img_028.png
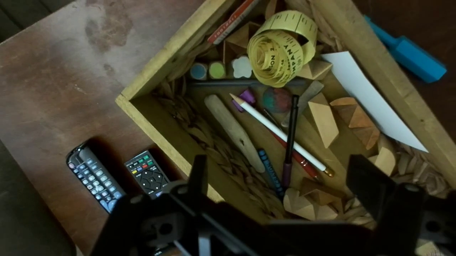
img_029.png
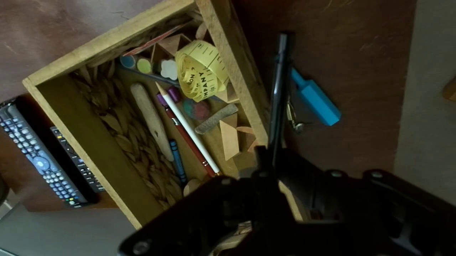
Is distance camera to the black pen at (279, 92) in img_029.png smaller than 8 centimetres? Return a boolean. False
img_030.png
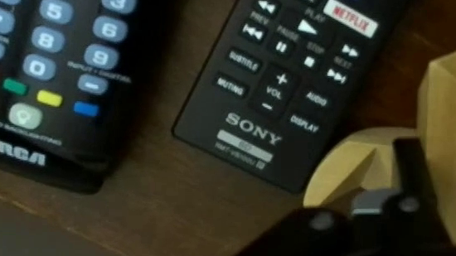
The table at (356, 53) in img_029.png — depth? 31.1 centimetres
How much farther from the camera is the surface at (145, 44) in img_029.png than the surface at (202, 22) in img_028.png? 10.7 centimetres
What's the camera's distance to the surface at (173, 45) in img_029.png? 30.9 centimetres
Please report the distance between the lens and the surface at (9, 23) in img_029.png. 33.7 centimetres
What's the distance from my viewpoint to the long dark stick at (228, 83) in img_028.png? 31.7 centimetres
